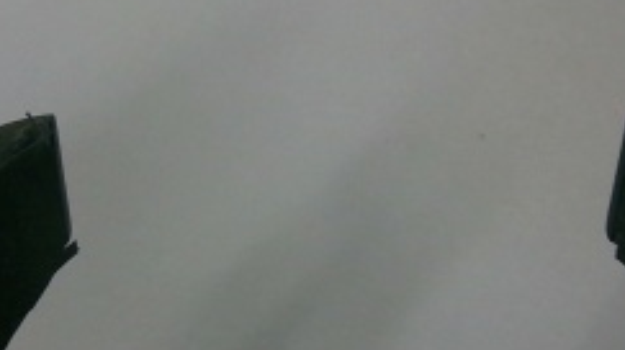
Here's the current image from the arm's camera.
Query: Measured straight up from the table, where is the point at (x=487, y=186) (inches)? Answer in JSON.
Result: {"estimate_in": 0.0}
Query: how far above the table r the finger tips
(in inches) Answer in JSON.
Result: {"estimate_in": 2.9}
